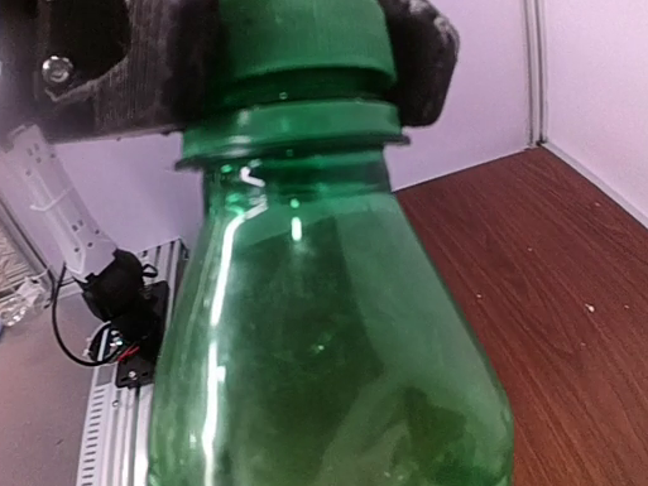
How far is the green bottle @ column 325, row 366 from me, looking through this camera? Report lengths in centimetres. roughly 5.0 centimeters
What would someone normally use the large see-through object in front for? It is normally used for holding drinks or other liquids.
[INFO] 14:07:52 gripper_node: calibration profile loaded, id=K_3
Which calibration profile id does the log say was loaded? K_3
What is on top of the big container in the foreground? A green cap
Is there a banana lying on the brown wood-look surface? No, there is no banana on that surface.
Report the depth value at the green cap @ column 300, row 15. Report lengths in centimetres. roughly 5.0 centimeters
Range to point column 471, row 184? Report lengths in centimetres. roughly 68.0 centimeters
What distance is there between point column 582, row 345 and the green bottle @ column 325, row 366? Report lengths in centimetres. roughly 46.6 centimeters
